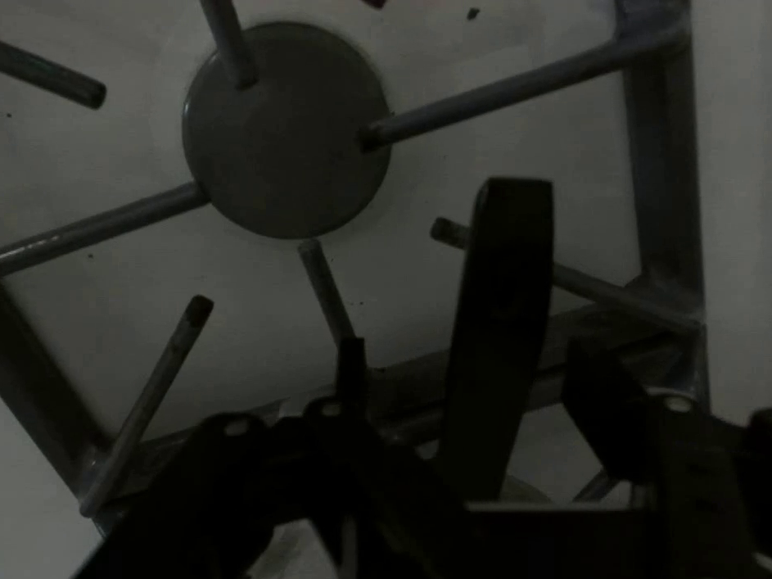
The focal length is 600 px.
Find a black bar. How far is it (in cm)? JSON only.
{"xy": [506, 327], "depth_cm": 14.8}
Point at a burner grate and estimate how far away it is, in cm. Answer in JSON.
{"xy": [65, 235], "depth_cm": 18.3}
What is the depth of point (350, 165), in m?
0.200
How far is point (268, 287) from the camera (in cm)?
23.1
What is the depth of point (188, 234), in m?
0.219
